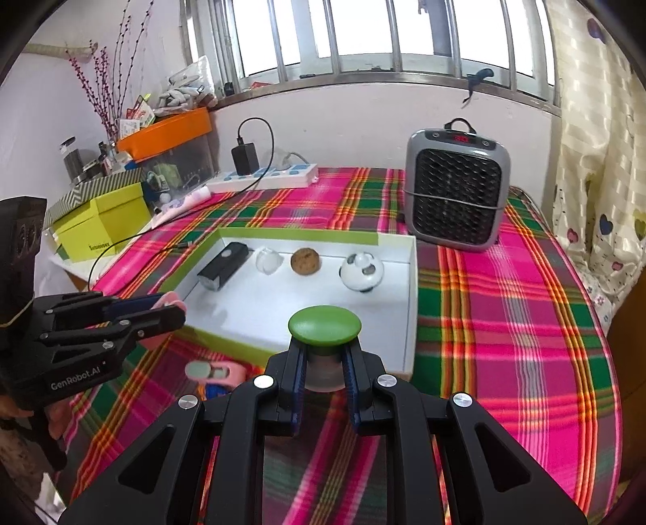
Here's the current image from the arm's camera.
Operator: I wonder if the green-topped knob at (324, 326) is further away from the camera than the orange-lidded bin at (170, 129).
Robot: No
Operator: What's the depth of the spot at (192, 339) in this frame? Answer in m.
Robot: Approximately 0.198 m.
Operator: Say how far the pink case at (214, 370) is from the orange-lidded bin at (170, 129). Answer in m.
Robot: Around 0.560 m.
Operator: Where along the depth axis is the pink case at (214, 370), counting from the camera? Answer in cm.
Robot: Roughly 16.6 cm.
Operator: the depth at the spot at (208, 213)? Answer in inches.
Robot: Somewhere near 17.0 in.
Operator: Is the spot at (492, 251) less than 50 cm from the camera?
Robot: Yes
